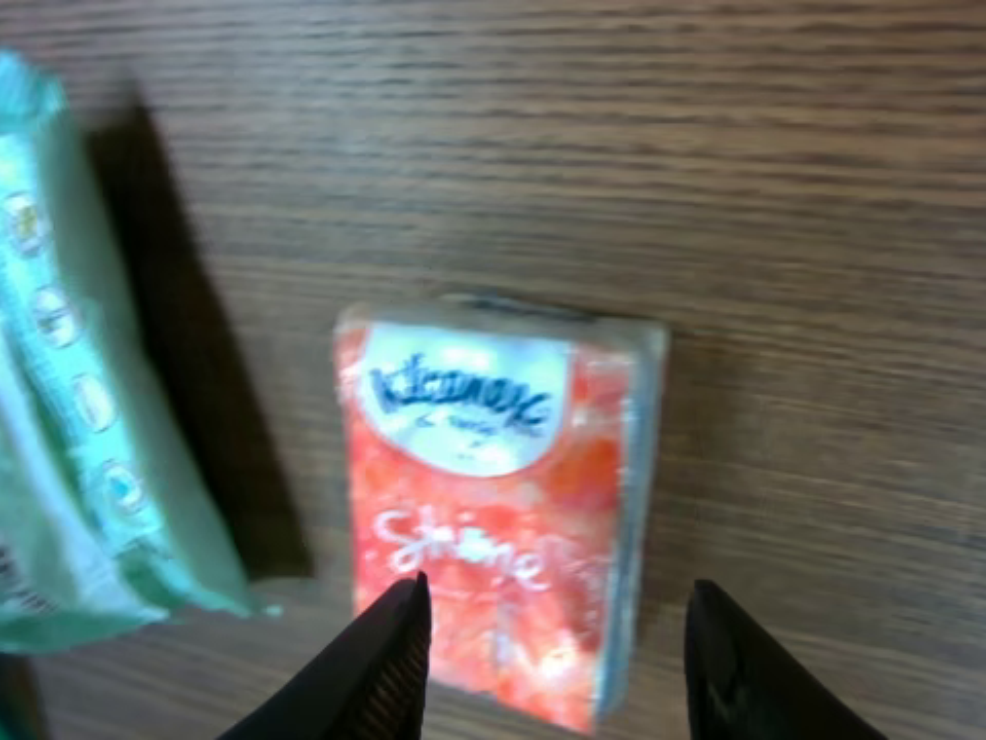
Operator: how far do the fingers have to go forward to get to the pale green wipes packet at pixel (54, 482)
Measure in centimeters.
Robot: approximately 5 centimeters
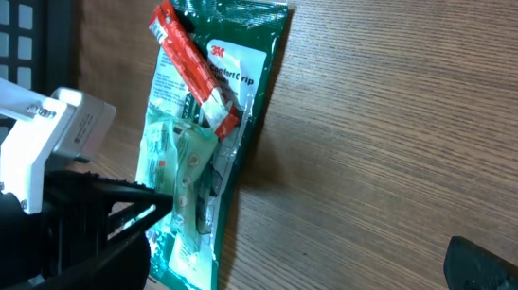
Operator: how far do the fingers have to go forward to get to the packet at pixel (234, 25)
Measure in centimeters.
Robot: approximately 21 centimeters
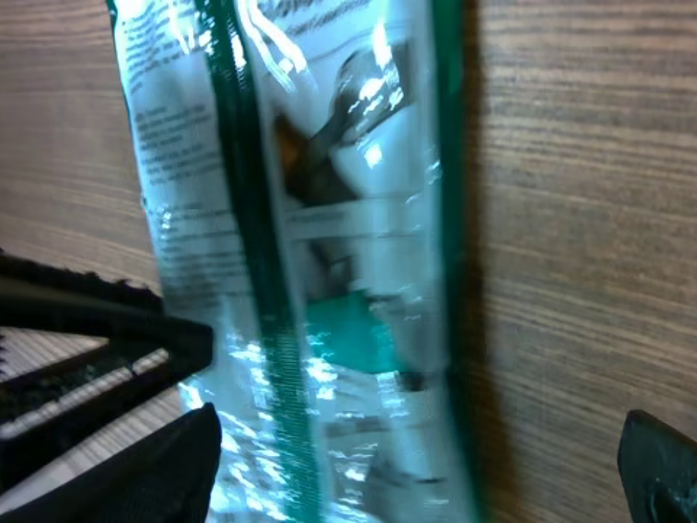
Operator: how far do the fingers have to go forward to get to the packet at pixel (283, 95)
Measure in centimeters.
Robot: approximately 7 centimeters
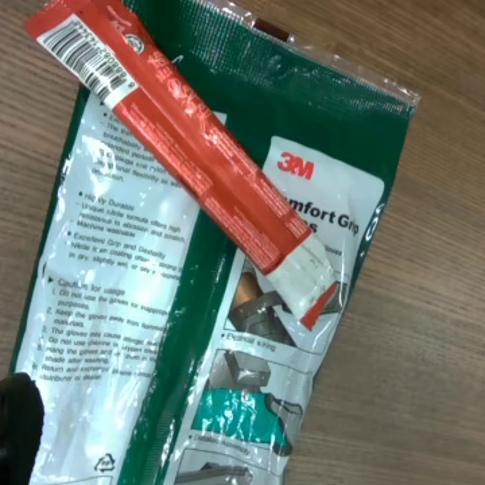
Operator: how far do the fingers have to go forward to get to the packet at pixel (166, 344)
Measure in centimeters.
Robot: approximately 7 centimeters
